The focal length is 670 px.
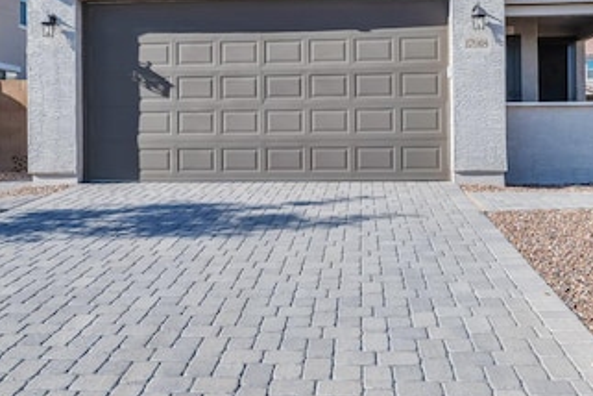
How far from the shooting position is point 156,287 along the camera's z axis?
18.3ft

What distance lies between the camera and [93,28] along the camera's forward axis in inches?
449

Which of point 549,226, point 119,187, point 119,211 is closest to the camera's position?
point 549,226

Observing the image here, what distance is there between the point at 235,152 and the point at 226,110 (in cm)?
73

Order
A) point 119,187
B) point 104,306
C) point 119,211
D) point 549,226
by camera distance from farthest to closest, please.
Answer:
point 119,187, point 119,211, point 549,226, point 104,306

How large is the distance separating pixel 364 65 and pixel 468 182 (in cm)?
255

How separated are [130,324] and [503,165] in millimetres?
7576

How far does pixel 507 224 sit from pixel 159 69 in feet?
21.3

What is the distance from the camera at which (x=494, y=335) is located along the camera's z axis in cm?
437

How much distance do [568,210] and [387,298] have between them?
422 centimetres

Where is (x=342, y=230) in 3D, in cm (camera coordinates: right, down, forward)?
(52, 35, 752)

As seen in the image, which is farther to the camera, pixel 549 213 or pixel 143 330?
pixel 549 213

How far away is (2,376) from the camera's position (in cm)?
394

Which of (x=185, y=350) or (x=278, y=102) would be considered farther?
(x=278, y=102)

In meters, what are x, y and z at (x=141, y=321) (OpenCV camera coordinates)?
(-1.07, 0.84, 4.79)

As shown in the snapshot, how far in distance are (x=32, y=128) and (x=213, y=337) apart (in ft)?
27.0

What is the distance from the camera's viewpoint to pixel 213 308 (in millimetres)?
5020

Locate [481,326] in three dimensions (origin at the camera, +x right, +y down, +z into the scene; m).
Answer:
(1.24, 0.85, 4.54)

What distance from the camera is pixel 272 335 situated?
4453 mm

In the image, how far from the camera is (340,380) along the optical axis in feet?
12.3

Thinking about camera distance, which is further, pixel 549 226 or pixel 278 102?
pixel 278 102

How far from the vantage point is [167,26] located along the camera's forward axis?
36.9 ft

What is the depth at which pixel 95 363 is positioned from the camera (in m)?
4.07
